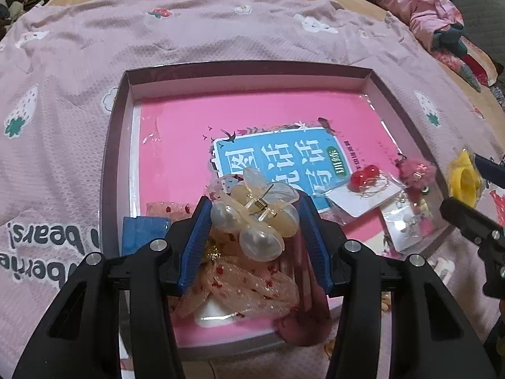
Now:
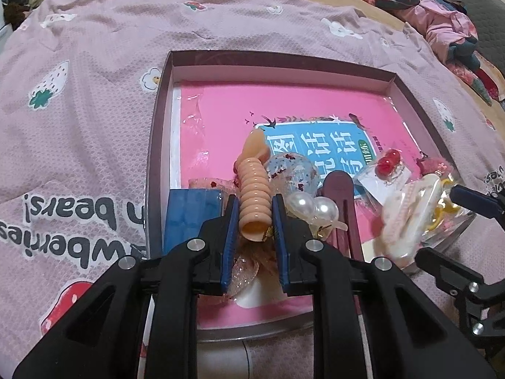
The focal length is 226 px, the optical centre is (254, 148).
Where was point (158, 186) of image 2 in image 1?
[113, 213]
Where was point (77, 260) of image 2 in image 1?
[56, 283]
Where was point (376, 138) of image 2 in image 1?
[348, 142]
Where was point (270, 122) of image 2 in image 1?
[229, 136]
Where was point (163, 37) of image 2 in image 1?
[126, 52]
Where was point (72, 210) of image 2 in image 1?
[47, 237]
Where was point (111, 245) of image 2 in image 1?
hidden
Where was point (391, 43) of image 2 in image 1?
[371, 34]
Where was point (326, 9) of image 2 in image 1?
[300, 4]
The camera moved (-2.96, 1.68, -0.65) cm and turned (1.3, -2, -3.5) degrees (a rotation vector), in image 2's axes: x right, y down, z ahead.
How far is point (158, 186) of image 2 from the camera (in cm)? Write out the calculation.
Match in image 1: (113, 213)
Lens distortion: too large to triangulate
Depth ≈ 13.2 cm
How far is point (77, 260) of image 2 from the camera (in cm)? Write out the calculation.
Match in image 1: (56, 283)
Lens distortion: too large to triangulate
Depth ≈ 10.6 cm
